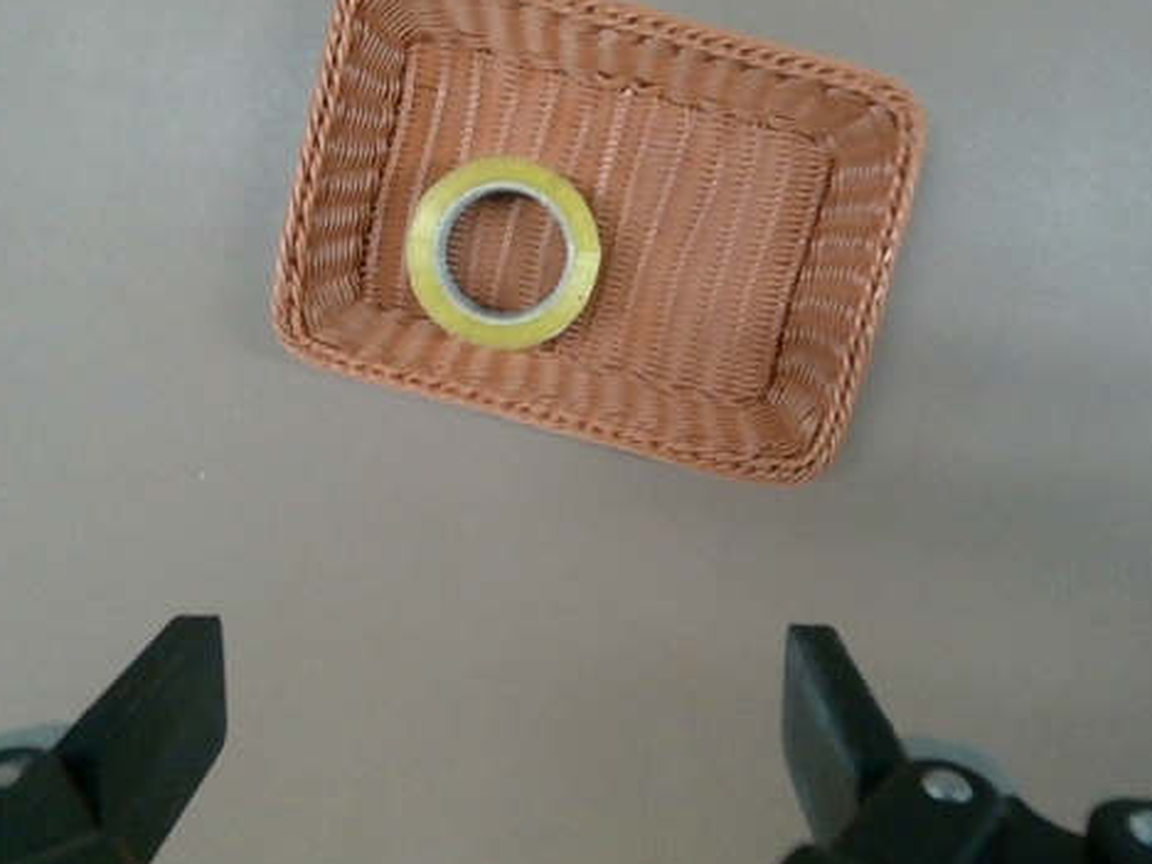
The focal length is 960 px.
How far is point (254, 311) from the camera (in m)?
0.618
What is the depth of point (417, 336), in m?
0.602
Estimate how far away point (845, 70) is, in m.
0.538
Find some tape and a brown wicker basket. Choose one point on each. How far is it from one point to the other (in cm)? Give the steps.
Tape: pixel (478, 180), depth ≈ 57.0 cm
Brown wicker basket: pixel (747, 168), depth ≈ 60.1 cm
Offset in the image plane ≈ 16.6 cm
Depth offset = 60.1 − 57.0 = 3.1 cm
Distance = √(offset in the image plane² + depth offset²) = √(16.6² + 3.1²) = 16.9 cm
